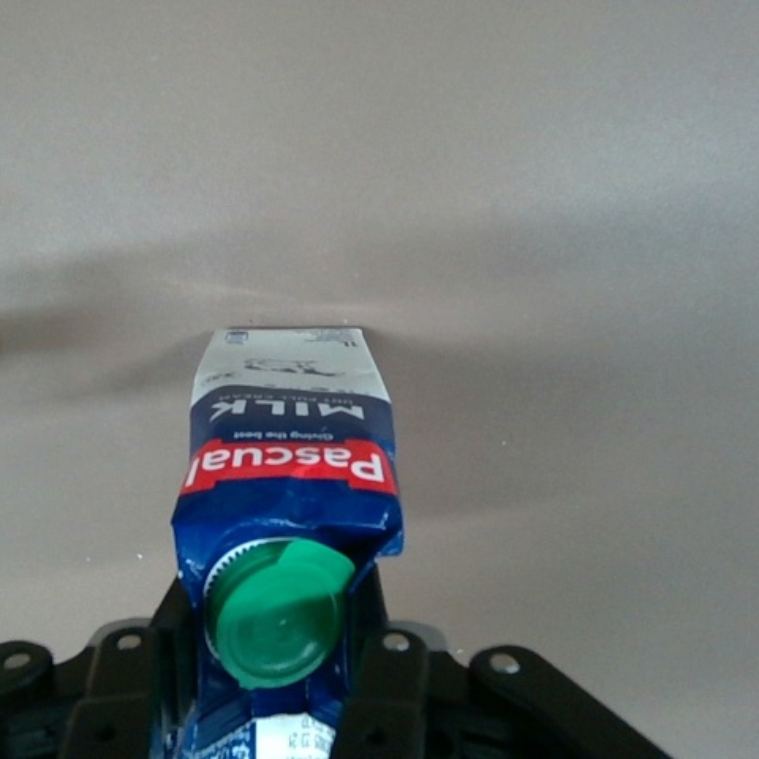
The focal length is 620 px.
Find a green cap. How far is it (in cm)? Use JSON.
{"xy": [274, 601], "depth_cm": 12.8}
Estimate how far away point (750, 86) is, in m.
0.298
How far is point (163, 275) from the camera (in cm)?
31.6
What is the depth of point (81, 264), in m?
0.315
